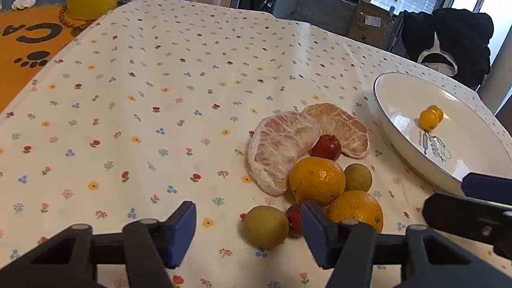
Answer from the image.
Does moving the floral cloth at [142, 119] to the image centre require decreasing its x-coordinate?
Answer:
no
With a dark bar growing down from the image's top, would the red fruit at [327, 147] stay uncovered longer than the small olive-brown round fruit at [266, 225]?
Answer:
no
